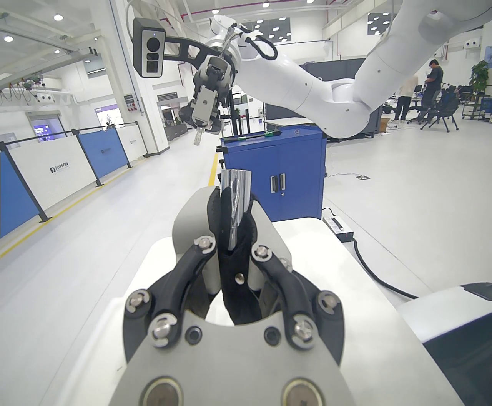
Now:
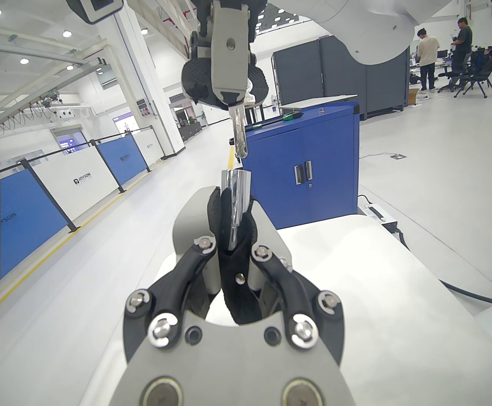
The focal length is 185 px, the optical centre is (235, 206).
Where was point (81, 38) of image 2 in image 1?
[72, 23]
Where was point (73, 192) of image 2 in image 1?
[47, 181]
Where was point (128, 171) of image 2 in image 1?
[107, 165]
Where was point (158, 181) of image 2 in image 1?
[139, 178]
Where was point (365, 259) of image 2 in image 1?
[311, 248]
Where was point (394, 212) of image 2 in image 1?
[353, 224]
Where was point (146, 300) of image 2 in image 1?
on the gripper
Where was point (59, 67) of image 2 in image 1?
[46, 51]
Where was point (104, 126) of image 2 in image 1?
[84, 116]
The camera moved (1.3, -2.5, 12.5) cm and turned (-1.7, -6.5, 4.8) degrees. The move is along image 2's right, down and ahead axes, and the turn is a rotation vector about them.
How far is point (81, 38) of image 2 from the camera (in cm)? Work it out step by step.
In image 1: (72, 23)
Lens distortion: too large to triangulate
Depth by eye ≈ 404.5 cm
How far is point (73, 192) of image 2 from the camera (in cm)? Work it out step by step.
In image 1: (47, 181)
Lens distortion: too large to triangulate
Depth by eye ≈ 290.1 cm
